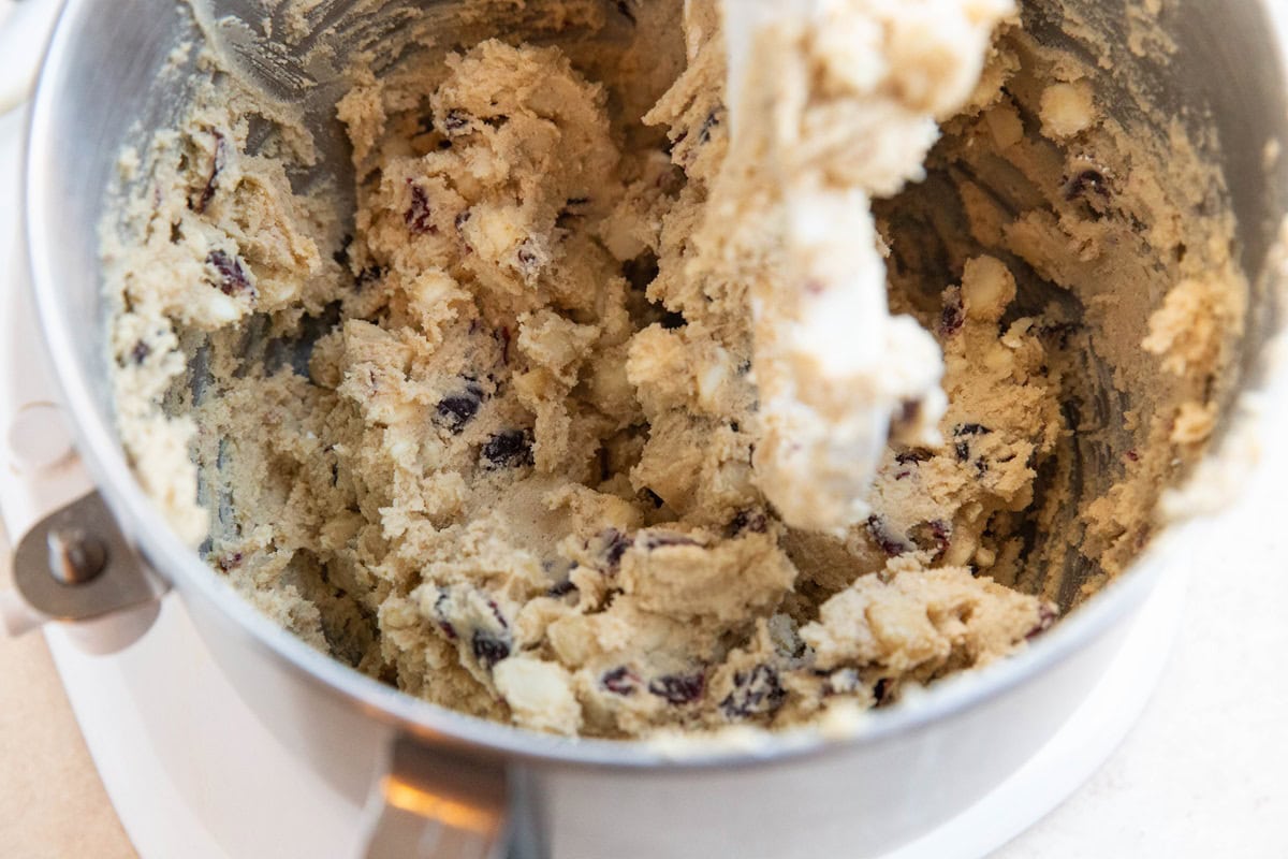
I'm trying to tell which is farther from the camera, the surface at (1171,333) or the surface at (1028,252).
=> surface at (1028,252)
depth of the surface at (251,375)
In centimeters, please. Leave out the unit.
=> 30.9
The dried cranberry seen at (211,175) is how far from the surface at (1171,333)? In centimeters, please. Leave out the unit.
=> 15.8
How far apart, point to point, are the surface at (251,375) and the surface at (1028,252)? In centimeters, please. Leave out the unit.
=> 14.3
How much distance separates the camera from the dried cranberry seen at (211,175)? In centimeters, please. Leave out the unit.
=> 28.9
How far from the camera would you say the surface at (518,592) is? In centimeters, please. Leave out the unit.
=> 27.7
